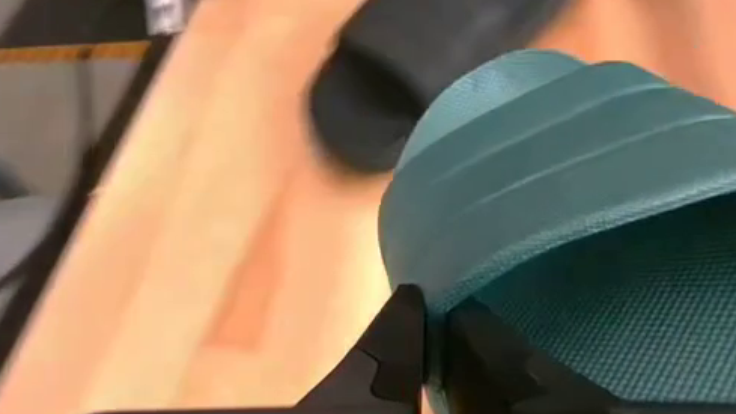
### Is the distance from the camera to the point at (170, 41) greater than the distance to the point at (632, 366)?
Yes.

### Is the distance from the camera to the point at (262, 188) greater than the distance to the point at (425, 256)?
Yes.

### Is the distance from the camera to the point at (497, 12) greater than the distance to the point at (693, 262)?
Yes.

